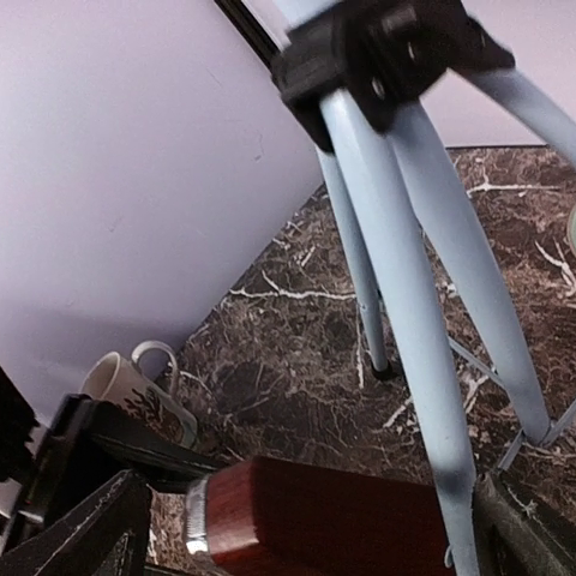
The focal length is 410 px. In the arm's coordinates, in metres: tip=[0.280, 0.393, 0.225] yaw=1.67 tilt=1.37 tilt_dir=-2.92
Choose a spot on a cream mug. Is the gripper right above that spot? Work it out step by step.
Cream mug: at (117, 381)
Spot straight below the gripper: (438, 559)
Offset right in the image ≈ -0.305 m
Offset up in the image ≈ 0.214 m
Image right, in the arm's axes = (cos(yaw), sin(yaw)) = (cos(1.67), sin(1.67)) = (-0.099, 0.995)
Image up, in the arm's axes = (-sin(yaw), cos(yaw)) = (-0.995, -0.099)
Move = offset right × image right + offset up × image up = -0.305 × (-0.099, 0.995) + 0.214 × (-0.995, -0.099) = (-0.183, -0.325) m
Target = tip + move = (0.280, 0.393) + (-0.183, -0.325) = (0.097, 0.068) m
Distance to move = √((-0.183)² + (-0.325)²) = 0.373 m
Lined up (within 0.02 m)? 0.373 ≥ 0.02, so no
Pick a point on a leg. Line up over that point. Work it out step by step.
Leg: at (501, 327)
Spot straight below the gripper: (438, 559)
Offset right in the image ≈ 0.059 m
Offset up in the image ≈ 0.072 m
Image right, in the arm's axes = (cos(yaw), sin(yaw)) = (cos(1.67), sin(1.67)) = (-0.099, 0.995)
Image up, in the arm's axes = (-sin(yaw), cos(yaw)) = (-0.995, -0.099)
Move = offset right × image right + offset up × image up = 0.059 × (-0.099, 0.995) + 0.072 × (-0.995, -0.099) = (-0.077, 0.052) m
Target = tip + move = (0.280, 0.393) + (-0.077, 0.052) = (0.203, 0.445) m
Distance to move = √((-0.077)² + 0.052²) = 0.093 m
Lined up before moving (within 0.02 m)? 0.093 ≥ 0.02, so no
